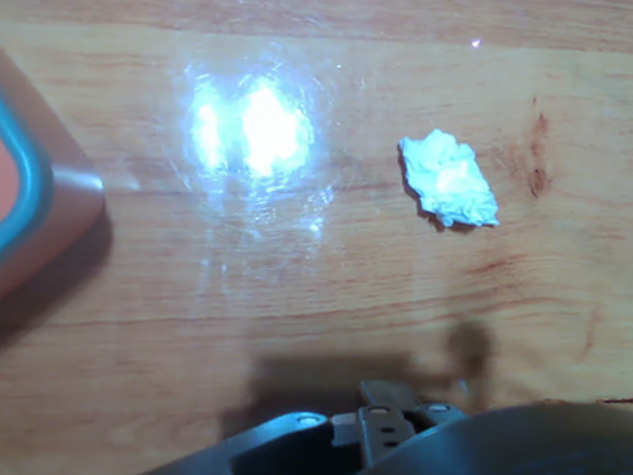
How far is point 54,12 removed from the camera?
0.388m

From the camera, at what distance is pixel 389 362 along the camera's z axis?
40.6 centimetres

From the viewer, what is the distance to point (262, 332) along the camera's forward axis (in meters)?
0.400

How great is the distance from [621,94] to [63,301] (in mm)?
352

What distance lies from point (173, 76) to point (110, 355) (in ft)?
0.555

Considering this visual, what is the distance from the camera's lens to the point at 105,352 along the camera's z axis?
1.288 ft

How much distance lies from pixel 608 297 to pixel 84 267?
312 mm

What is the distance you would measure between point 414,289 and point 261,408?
11.6 centimetres

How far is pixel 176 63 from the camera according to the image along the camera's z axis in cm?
39.3

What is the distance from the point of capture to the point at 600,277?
0.415 meters

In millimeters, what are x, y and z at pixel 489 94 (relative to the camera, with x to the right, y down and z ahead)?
(101, -84, 407)

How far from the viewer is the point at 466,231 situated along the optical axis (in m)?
0.408

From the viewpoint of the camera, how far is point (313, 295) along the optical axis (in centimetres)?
40.2

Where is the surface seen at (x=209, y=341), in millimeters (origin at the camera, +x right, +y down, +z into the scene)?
(-64, 62, 397)

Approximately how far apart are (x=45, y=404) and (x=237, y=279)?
0.136 m

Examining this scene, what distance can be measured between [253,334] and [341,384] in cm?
6.1

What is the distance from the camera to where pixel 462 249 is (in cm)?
40.8

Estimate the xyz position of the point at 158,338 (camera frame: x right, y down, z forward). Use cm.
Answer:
(-9.4, 6.0, 39.5)

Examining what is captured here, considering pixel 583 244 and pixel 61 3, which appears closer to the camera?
pixel 61 3

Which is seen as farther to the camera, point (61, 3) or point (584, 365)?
point (584, 365)
